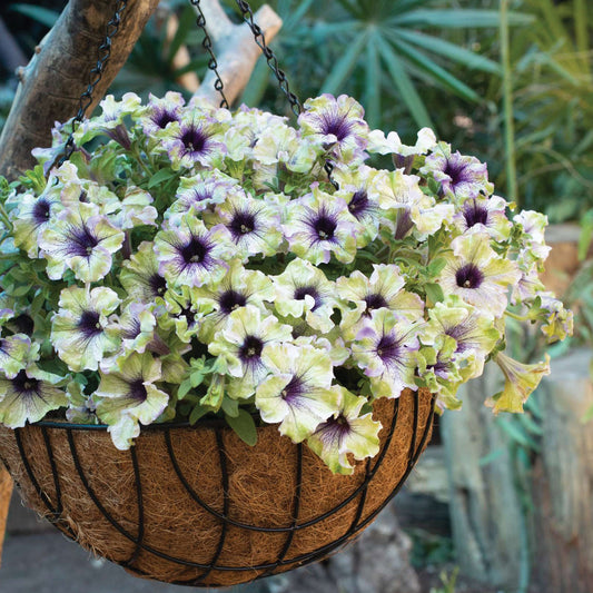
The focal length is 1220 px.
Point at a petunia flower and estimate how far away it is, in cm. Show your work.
Location: (130, 397)
Edges: (115, 444), (146, 353)
Size in pixels = √((146 − 115)² + (444 − 353)²) = 96 px
Actual size ≈ 7.2 cm
Depth = focal length × actual size / size in pixels = 1220 × 7.2 / 96 = 91.5 cm
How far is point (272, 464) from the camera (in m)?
0.933
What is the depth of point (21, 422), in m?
0.937
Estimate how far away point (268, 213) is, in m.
0.935
